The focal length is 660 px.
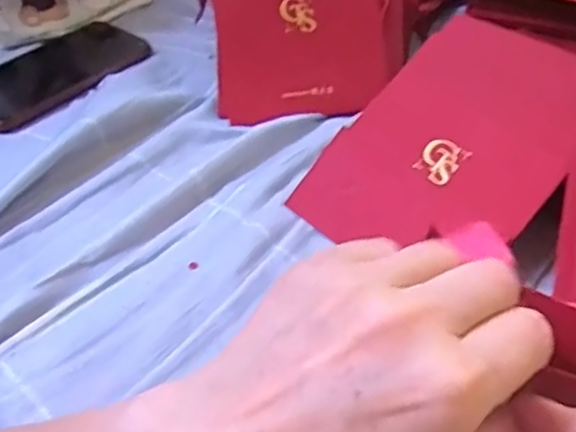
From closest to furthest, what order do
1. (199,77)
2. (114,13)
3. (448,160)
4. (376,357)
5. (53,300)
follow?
1. (376,357)
2. (53,300)
3. (448,160)
4. (199,77)
5. (114,13)

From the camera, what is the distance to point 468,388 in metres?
0.169

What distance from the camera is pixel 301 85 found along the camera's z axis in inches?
21.49

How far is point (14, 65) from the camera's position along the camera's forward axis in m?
0.582

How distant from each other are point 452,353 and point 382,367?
0.062ft

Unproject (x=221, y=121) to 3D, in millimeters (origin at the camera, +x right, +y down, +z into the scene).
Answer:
(-54, -77, 539)

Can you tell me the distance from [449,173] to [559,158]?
70 mm

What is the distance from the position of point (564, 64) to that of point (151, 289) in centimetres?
33.9

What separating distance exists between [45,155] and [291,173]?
0.174 meters

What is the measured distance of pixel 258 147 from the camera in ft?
1.637

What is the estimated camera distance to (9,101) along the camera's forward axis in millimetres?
594

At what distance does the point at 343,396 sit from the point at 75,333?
0.843 feet

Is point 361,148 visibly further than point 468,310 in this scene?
Yes

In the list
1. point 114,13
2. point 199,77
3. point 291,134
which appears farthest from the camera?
point 114,13

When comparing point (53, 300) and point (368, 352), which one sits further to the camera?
point (53, 300)

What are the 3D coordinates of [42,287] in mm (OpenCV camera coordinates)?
(-148, 43, 403)

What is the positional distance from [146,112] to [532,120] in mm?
283

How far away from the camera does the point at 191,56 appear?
1.981 feet

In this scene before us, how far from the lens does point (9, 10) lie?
59.5 centimetres

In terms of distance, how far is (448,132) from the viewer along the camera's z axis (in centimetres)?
45.5

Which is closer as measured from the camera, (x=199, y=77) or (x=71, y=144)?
(x=71, y=144)

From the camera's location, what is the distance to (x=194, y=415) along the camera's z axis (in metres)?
0.188

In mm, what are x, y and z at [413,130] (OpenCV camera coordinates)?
(87, -60, 458)
